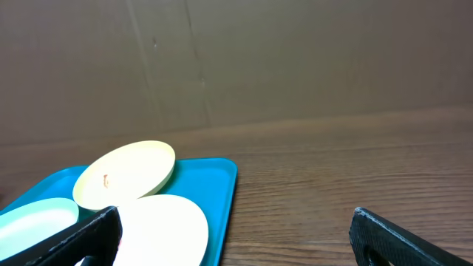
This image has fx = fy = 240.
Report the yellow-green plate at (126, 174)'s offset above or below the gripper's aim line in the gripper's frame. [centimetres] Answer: down by 20.0
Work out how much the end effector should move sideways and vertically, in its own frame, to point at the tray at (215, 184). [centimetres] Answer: left by 3.5, then down by 18.4
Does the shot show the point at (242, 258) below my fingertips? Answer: yes
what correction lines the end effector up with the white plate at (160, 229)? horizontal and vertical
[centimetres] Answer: left by 10.6, then down by 19.4
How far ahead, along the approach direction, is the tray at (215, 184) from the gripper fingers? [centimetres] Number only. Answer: 26.9
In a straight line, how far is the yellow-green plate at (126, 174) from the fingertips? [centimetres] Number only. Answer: 43.4
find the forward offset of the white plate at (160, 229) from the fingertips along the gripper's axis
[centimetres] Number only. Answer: 17.7
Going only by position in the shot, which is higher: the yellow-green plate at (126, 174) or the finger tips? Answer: the yellow-green plate at (126, 174)
